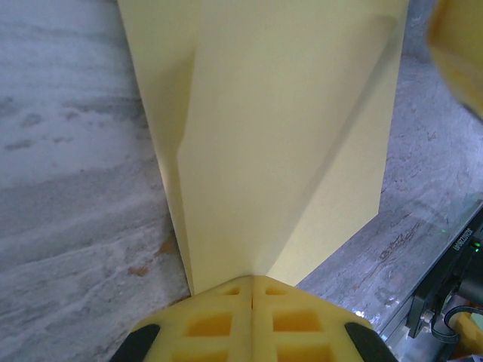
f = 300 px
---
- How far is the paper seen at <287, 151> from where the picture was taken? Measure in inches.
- 3.3 inches.
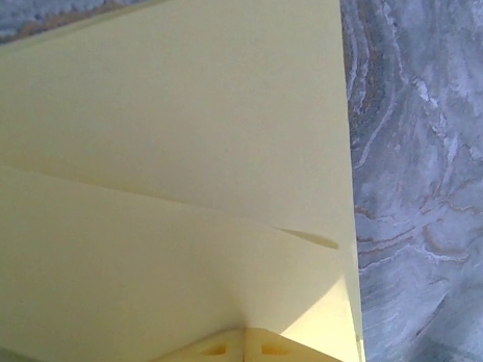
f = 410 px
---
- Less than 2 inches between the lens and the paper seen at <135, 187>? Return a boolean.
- False
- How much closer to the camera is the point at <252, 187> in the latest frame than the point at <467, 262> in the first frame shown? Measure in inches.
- 8.6 inches.
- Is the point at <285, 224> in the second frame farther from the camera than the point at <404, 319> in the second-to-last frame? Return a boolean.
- False
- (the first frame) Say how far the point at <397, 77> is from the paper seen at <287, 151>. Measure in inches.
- 2.3 inches.
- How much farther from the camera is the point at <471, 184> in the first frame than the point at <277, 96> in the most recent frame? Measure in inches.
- 7.4 inches.
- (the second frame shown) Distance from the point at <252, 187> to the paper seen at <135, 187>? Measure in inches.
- 1.0 inches.
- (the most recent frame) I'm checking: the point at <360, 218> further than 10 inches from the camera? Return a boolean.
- False
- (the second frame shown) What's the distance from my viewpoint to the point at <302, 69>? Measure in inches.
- 3.2 inches.
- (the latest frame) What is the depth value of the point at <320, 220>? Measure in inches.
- 3.9 inches.
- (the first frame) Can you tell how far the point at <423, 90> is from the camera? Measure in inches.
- 5.1 inches.
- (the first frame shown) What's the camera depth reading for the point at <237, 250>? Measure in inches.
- 3.3 inches.
